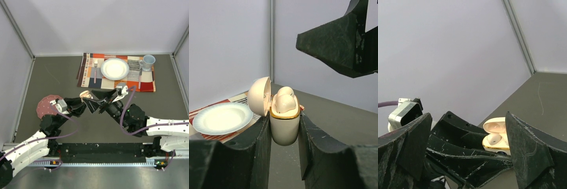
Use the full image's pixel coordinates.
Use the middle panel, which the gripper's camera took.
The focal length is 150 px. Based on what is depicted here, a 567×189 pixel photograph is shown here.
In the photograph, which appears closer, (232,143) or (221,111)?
(232,143)

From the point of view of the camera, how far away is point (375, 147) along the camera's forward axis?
1.35 inches

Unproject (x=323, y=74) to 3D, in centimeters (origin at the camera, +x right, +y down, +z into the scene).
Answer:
(22.0, -10.8, 83.8)

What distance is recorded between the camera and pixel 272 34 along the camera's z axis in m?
0.928

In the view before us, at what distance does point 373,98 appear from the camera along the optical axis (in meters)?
0.735

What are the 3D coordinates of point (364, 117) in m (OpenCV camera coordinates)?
(0.345, 0.100, 0.650)

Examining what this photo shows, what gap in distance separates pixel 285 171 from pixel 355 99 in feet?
1.811

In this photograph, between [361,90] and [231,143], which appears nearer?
[231,143]

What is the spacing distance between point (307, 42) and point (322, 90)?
2.514 ft

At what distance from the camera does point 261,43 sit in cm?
90.1

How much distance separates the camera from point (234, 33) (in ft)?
2.437

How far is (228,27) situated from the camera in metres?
0.706

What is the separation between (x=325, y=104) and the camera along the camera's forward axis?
0.748 metres

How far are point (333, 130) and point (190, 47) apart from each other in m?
0.636

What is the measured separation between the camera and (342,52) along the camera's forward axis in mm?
149

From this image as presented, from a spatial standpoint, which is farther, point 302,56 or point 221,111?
point 302,56

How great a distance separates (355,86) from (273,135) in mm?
747
